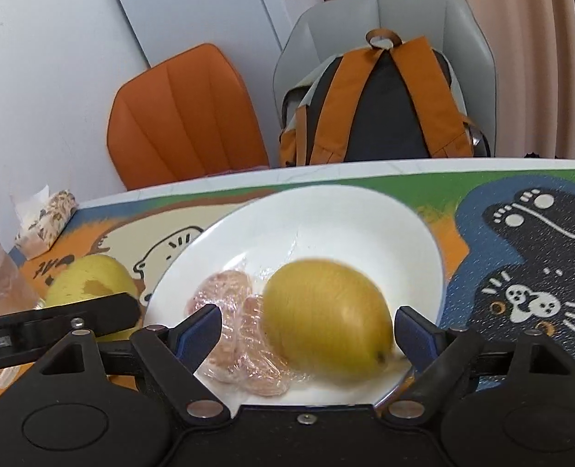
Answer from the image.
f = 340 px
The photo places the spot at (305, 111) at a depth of 0.61 meters.
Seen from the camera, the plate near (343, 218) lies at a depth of 0.26 meters.
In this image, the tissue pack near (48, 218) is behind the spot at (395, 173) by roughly 0.21 meters.
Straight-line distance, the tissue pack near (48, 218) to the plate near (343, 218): 0.57 meters.
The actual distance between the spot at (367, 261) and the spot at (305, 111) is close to 0.45 meters.
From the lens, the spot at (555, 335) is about 0.15 meters away.
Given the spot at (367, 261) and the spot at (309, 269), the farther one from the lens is the spot at (367, 261).
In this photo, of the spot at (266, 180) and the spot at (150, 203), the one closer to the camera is the spot at (266, 180).
